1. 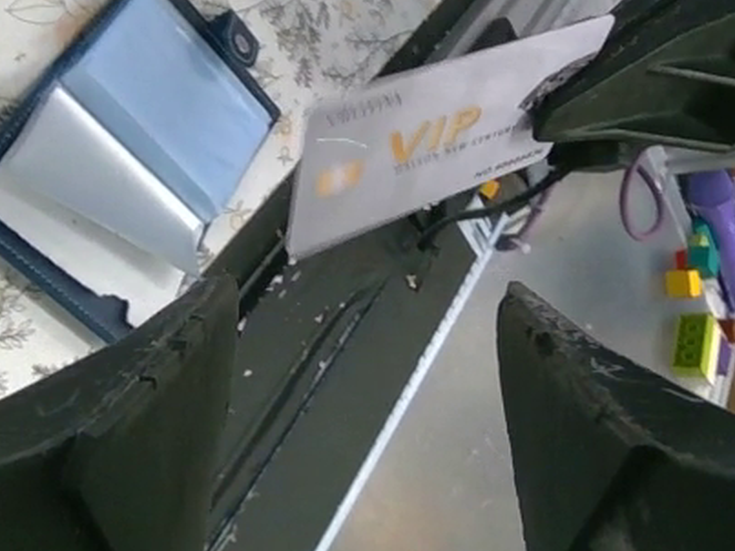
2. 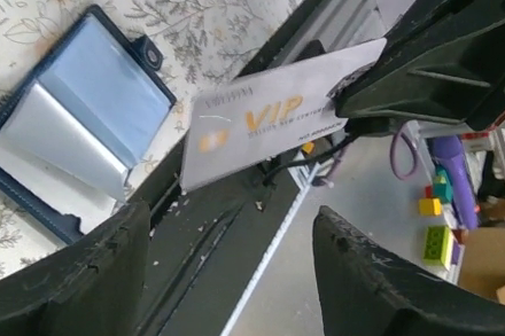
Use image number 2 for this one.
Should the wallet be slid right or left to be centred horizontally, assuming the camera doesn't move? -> right
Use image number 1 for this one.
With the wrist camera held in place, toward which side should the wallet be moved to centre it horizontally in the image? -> right
